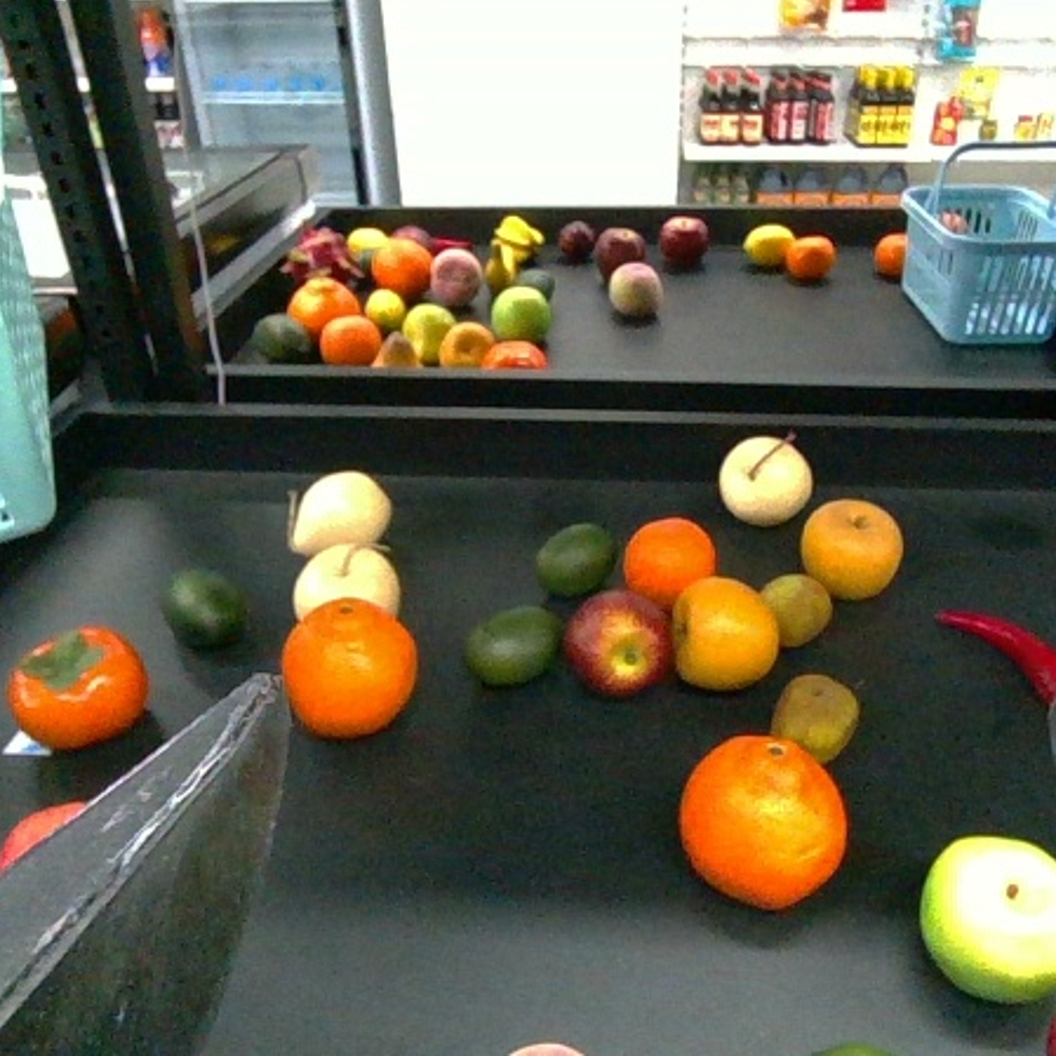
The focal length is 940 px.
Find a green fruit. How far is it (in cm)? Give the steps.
Position in the image: (516, 645)
Edge pixels: (466, 646), (558, 646)
Size in the image = 558 − 466 = 92 px
Real size ≈ 7.1 cm
Depth = focal length × real size / size in the image = 940 × 7.1 / 92 = 72.5 cm
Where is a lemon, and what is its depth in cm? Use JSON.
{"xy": [765, 245], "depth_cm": 184.1}
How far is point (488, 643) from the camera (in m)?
0.721
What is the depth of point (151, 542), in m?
0.910
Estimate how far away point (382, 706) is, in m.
0.665
